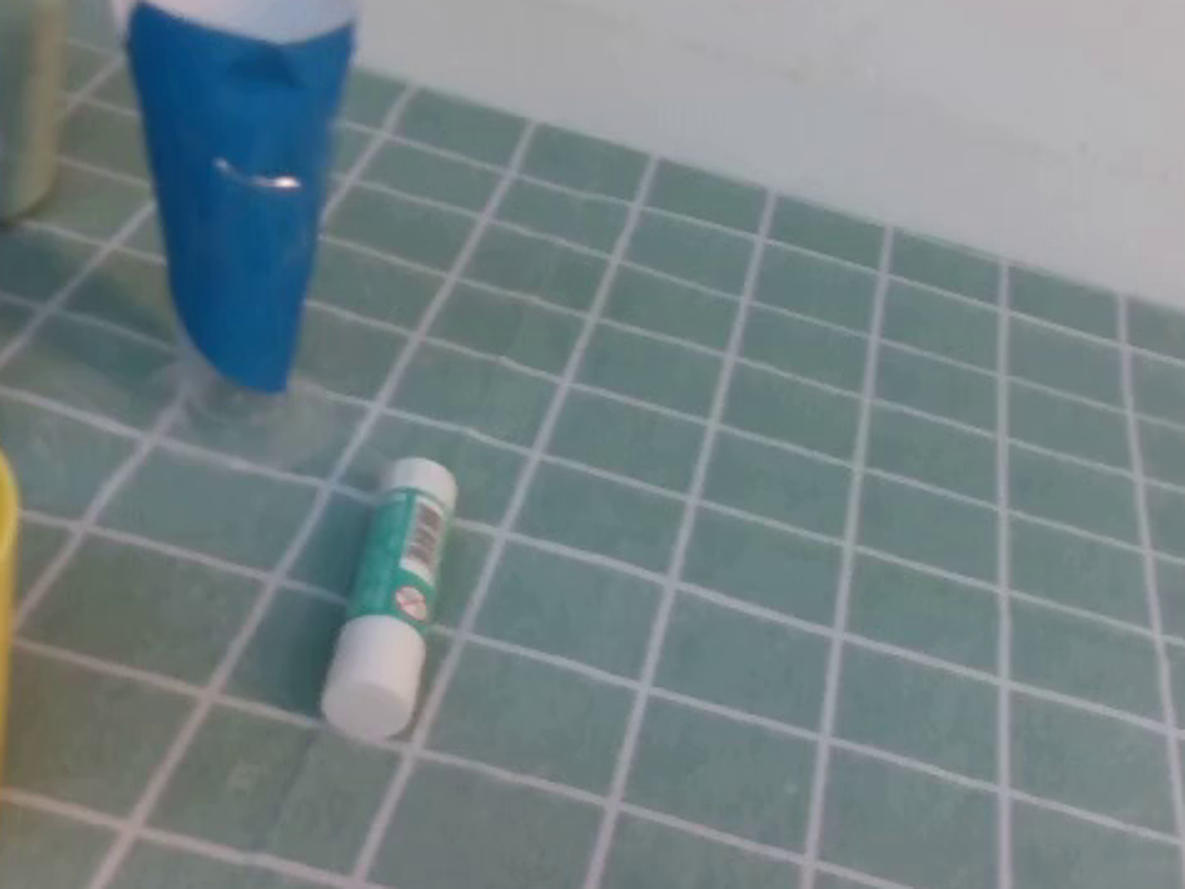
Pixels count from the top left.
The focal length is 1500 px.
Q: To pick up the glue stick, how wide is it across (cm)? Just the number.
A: 1.9
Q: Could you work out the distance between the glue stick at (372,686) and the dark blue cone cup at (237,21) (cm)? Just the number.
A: 16.3
